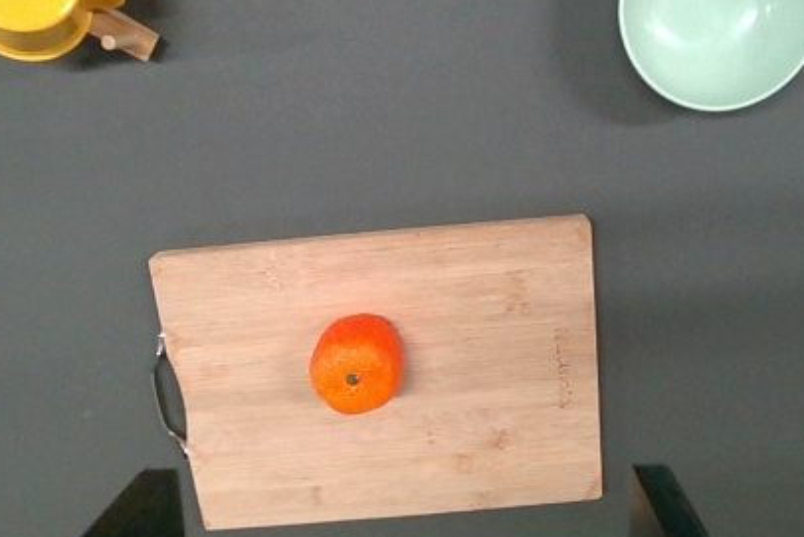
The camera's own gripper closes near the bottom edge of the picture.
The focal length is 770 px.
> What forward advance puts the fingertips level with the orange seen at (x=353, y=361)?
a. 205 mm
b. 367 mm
b
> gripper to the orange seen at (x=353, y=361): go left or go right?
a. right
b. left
b
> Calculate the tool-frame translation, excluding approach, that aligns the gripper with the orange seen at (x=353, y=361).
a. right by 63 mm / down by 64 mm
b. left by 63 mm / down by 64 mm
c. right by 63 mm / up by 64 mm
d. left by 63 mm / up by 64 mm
b
